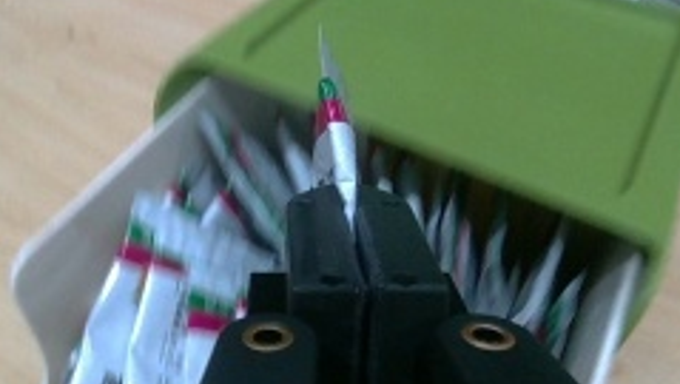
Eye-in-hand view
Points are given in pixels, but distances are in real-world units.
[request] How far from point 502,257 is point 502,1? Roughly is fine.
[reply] The distance from point 502,1 to point 502,257 is 0.10 meters.
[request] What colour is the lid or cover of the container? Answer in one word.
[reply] Green
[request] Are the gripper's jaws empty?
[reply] No, the jaws are holding a thin packet.
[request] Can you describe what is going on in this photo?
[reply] A black two-fingered gripper is holding a thin packet upright between its jaws. Behind it, an open container holds many similar slim packets. The container rests on a light wooden-looking surface.
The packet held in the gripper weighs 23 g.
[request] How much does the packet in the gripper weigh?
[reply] 23 g
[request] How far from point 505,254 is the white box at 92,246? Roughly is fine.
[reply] The segment joining the white box at 92,246 and point 505,254 has a length of 0.12 meters.
